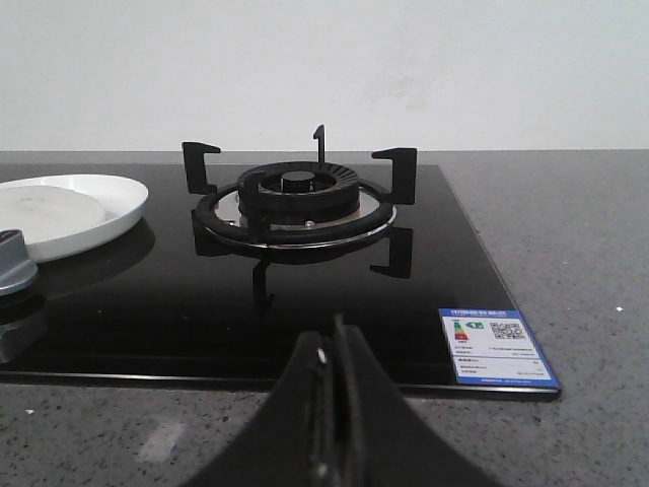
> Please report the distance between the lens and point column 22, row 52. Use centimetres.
69.4 cm
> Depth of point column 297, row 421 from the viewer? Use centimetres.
7.4 cm
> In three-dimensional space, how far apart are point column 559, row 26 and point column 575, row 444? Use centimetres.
58.6 cm
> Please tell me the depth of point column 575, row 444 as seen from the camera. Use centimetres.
21.1 cm
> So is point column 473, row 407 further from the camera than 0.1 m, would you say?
Yes
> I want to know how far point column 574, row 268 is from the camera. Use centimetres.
36.3 cm
